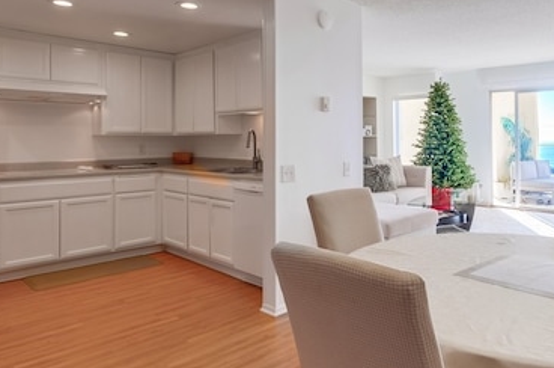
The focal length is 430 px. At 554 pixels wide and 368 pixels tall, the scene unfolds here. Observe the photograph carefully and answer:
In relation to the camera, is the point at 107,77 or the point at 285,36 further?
the point at 107,77

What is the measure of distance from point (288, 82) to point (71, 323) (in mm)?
2176

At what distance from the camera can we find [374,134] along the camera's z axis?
27.1 feet

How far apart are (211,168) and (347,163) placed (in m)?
2.07

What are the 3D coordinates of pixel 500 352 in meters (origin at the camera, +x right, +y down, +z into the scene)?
(0.50, 0.38, 0.93)

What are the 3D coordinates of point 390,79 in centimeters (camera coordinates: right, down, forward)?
(228, -209, 815)

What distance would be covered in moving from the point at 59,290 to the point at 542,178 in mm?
6833

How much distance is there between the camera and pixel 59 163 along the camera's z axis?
502 cm

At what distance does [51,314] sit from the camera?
342 cm

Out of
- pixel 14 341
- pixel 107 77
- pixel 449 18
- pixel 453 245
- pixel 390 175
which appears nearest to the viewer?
pixel 453 245

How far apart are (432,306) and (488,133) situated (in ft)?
22.5

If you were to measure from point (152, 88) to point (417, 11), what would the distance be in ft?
10.1

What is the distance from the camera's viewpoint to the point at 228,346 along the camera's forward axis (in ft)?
8.98

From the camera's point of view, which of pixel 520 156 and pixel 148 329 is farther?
pixel 520 156

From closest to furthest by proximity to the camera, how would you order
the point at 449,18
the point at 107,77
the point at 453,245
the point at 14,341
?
1. the point at 453,245
2. the point at 14,341
3. the point at 449,18
4. the point at 107,77

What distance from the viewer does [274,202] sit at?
3072 mm

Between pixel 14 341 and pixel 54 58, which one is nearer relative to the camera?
pixel 14 341

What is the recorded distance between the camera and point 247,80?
13.6ft

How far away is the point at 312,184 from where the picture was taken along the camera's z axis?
10.8 ft

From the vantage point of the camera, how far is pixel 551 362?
2.84 feet

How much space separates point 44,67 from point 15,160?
0.99 meters

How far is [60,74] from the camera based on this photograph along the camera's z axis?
4.60 metres

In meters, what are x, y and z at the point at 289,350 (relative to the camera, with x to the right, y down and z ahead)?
(0.10, 0.96, 2.62)
